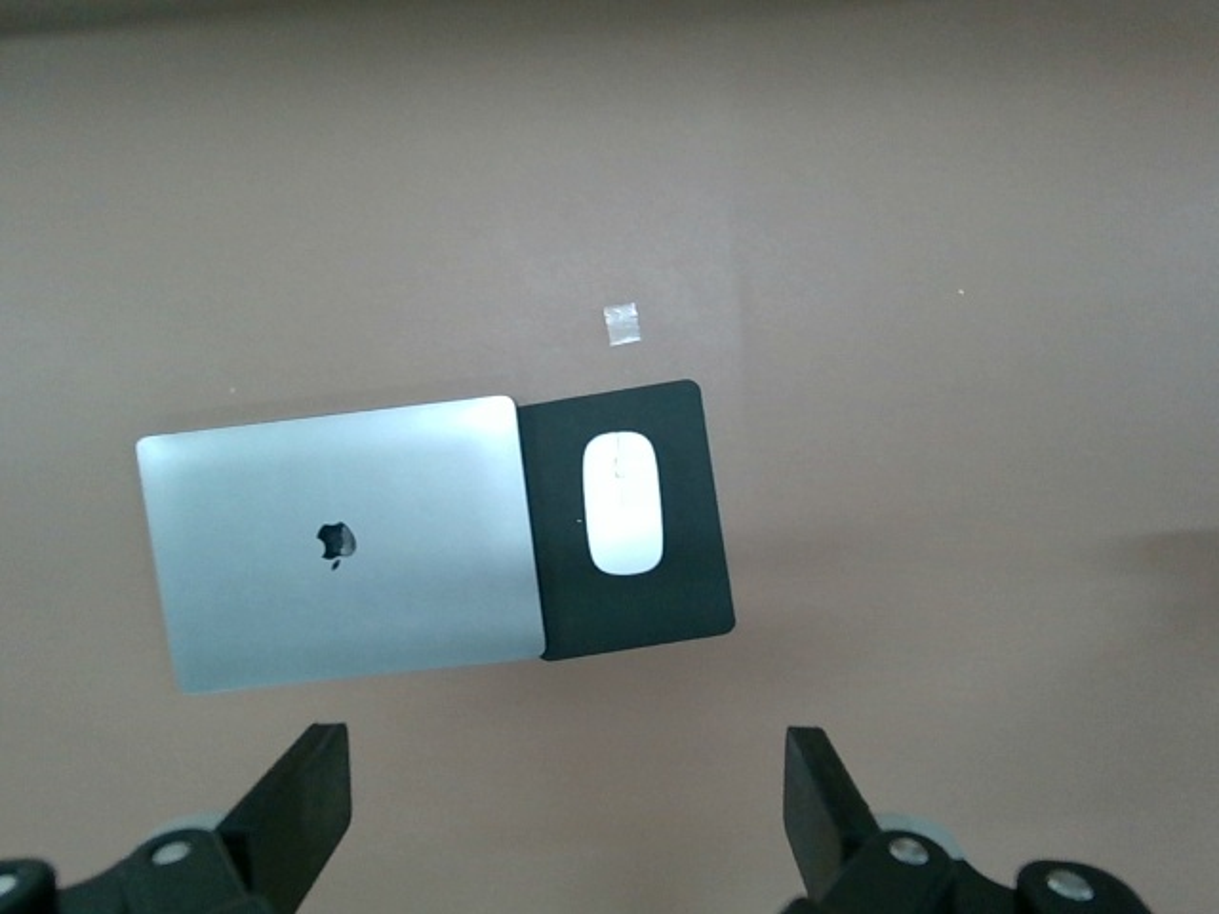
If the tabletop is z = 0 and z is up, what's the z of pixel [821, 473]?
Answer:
~0.000 m
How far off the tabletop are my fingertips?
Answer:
~0.426 m
